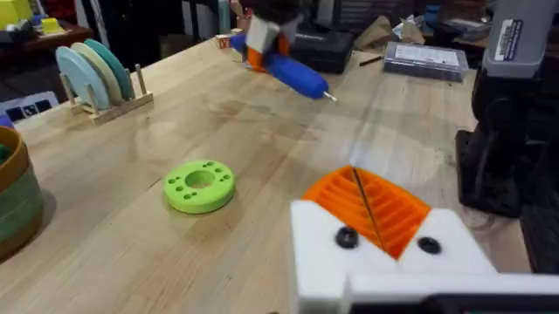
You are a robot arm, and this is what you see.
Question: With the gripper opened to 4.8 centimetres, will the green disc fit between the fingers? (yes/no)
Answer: no

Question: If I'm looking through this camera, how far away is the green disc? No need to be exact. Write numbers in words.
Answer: forty-three centimetres

